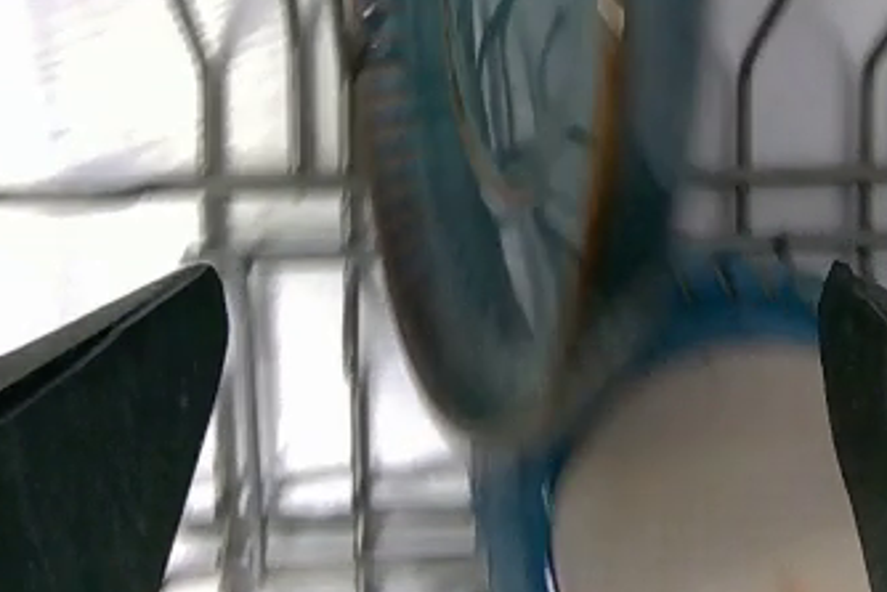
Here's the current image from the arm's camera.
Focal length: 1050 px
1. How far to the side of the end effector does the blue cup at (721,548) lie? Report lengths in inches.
1.3in to the right.
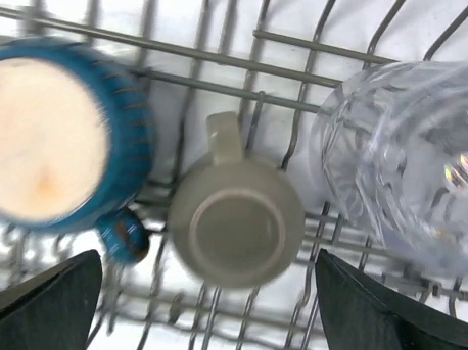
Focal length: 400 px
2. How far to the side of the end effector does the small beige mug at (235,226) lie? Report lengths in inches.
0.4in to the right.
